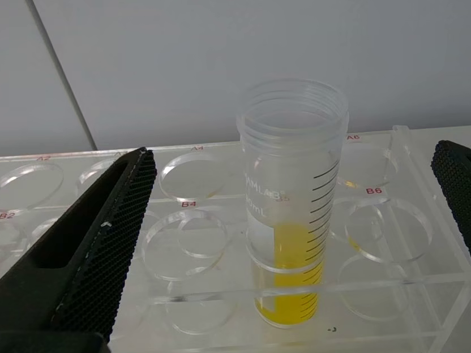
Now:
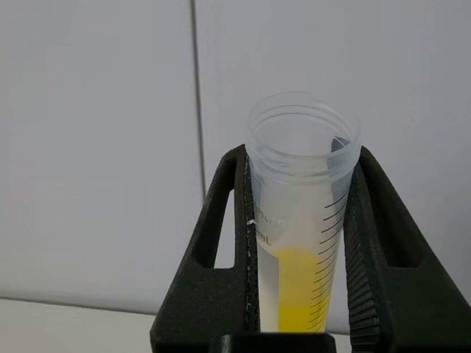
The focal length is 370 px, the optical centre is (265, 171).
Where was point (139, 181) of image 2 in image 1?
out of view
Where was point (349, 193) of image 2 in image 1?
on the gripper
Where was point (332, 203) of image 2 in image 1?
moved
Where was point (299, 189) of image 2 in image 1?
moved
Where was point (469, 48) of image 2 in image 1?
out of view
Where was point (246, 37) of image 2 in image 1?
out of view
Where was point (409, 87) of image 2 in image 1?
out of view
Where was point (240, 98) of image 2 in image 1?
out of view
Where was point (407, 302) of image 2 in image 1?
on the gripper
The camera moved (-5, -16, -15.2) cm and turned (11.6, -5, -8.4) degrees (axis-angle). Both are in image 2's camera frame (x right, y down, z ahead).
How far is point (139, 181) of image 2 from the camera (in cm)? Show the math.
Match in image 1: out of view, so can't triangulate
Depth ≈ 38.5 cm
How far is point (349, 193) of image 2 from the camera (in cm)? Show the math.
Match in image 1: it moves with the camera, so can't triangulate
Depth ≈ 11.2 cm
